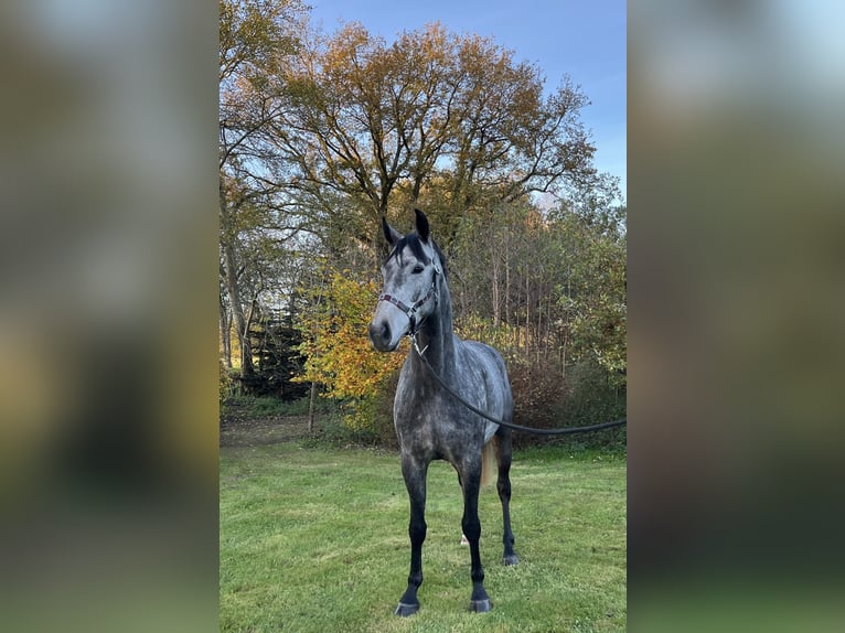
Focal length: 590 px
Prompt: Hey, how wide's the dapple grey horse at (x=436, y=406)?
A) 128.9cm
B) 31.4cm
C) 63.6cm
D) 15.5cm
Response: C

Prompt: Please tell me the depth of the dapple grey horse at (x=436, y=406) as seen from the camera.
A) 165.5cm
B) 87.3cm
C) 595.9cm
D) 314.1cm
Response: D

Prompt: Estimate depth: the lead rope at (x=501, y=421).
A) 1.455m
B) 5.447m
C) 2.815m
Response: C

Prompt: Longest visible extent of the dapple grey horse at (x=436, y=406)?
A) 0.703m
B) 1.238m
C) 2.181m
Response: C

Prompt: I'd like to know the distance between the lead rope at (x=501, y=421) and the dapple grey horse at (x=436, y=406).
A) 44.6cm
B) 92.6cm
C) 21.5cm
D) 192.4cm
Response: A

